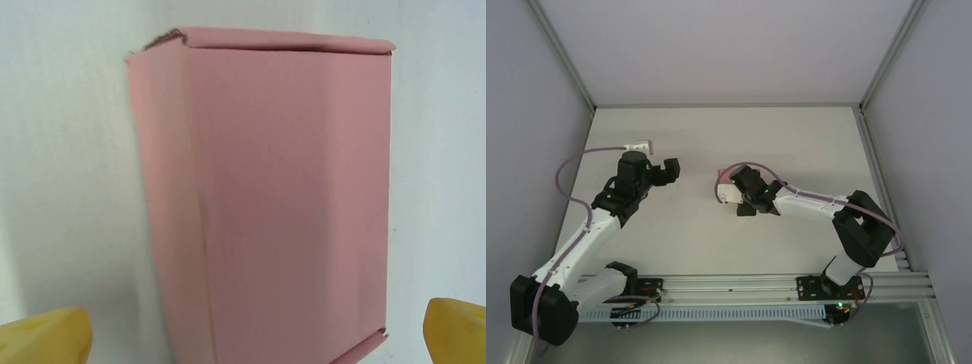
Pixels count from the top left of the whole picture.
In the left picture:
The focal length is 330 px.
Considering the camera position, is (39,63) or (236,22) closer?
(39,63)

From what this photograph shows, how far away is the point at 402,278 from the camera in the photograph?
0.255 metres

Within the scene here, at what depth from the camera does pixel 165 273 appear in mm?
135

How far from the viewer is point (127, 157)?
0.130m

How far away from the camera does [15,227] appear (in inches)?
4.43

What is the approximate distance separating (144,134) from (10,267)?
0.212 ft

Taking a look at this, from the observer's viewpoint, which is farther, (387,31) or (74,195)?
(387,31)

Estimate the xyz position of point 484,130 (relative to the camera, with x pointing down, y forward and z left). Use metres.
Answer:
(-0.047, 0.296, -0.219)

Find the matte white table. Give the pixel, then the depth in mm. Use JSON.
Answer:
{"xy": [52, 138], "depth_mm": 115}

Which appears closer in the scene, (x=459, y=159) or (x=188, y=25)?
(x=188, y=25)

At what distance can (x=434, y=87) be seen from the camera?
24.0 centimetres

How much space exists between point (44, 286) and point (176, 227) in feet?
0.177

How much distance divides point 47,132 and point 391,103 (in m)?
0.195

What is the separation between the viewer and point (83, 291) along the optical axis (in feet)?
0.418

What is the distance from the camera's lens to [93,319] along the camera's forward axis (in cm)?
13.1

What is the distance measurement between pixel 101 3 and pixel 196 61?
0.054 meters

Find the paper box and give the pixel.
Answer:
(269,206)

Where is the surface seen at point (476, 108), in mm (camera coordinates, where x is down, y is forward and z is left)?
(-63, 281, -200)

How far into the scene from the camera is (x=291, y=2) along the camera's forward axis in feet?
0.528
